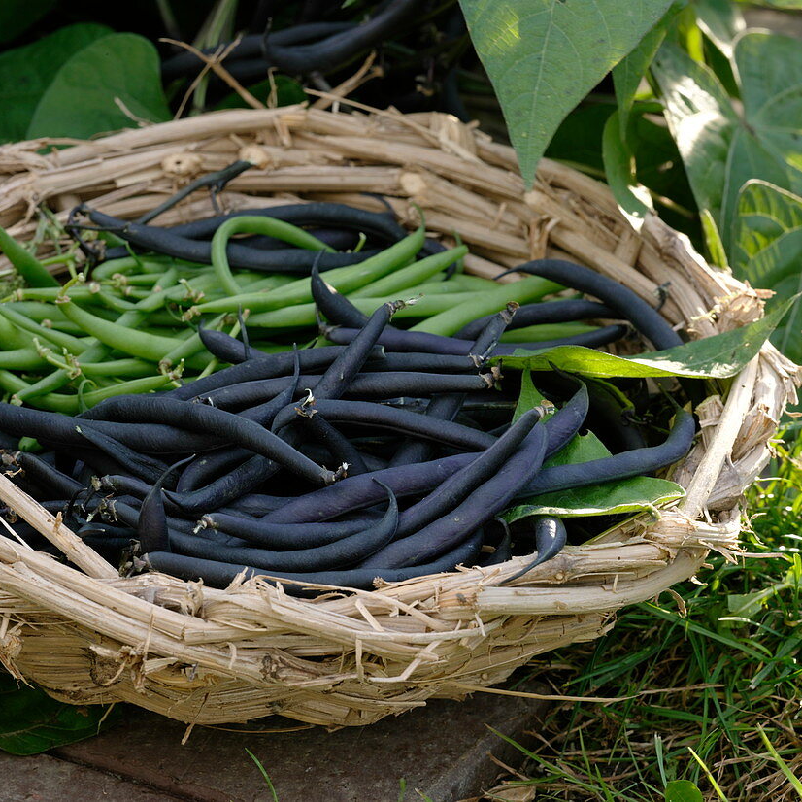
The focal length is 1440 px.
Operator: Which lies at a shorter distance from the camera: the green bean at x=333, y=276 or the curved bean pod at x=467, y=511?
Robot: curved bean pod
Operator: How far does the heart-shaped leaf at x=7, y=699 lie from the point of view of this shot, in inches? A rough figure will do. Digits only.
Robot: 26
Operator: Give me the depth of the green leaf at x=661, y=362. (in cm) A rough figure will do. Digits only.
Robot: 65
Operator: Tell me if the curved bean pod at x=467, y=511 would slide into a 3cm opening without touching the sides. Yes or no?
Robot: yes
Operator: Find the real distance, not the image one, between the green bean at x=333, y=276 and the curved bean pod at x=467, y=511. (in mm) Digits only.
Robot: 194
